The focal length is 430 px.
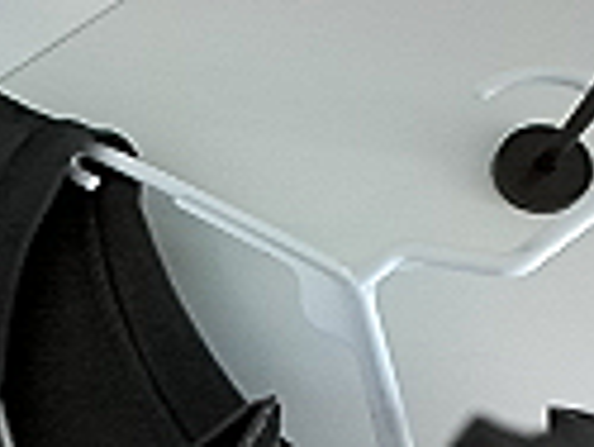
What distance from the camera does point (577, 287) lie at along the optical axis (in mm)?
169

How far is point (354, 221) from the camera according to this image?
0.643 feet

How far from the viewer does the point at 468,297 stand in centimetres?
17.7

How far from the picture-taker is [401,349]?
0.178m

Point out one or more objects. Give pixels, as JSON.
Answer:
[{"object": "white hanger", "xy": [354, 278]}]

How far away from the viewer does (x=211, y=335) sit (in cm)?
20.0

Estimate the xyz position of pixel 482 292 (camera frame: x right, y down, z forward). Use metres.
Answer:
(0.080, 0.030, 0.177)

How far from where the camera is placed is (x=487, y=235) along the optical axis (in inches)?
7.16

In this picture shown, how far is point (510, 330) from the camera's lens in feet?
0.558

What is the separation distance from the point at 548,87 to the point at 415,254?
0.341ft

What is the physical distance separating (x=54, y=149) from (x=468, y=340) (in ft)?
0.631

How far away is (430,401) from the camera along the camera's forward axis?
0.554ft

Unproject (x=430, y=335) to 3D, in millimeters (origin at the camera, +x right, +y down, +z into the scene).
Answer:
(57, 48, 177)

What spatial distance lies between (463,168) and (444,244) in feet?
0.123

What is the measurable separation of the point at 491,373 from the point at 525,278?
0.043 metres
